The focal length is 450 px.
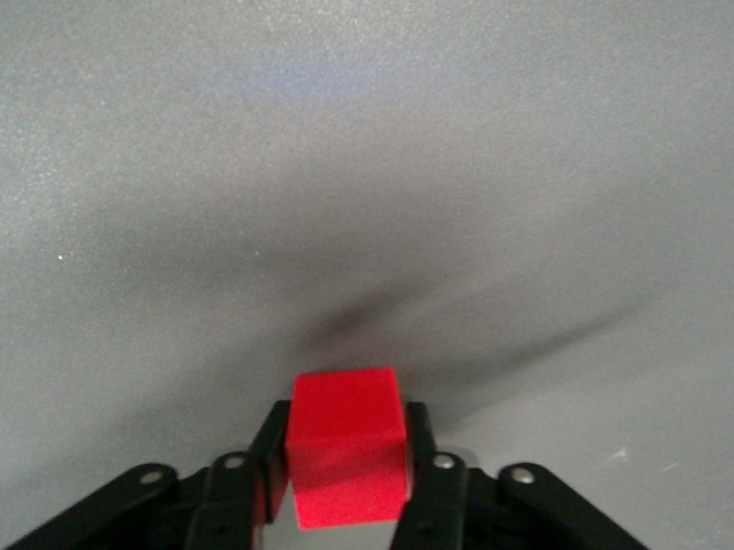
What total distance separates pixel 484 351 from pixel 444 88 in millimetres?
87

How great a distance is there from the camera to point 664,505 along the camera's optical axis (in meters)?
0.19

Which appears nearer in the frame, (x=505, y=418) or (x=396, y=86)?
(x=396, y=86)

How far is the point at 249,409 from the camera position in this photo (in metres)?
0.16

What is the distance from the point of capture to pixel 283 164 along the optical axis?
129 millimetres

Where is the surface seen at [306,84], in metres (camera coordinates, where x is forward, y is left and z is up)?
(0.122, 0.017, 0.053)

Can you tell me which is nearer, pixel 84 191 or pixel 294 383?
pixel 84 191

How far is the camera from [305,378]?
0.494ft

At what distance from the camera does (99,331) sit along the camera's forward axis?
0.14 meters

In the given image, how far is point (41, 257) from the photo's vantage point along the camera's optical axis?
132 mm

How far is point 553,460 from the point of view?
0.18 m

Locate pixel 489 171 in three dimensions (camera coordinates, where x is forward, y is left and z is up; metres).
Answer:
(0.135, -0.036, 0.032)

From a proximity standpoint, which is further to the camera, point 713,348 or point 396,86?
point 713,348

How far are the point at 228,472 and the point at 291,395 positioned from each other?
0.04 meters

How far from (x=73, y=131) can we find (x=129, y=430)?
0.10 m

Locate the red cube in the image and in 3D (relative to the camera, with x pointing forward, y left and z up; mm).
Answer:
(346, 448), at (129, 7, -50)

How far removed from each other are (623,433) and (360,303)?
0.12m

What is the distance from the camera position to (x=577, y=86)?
0.422ft
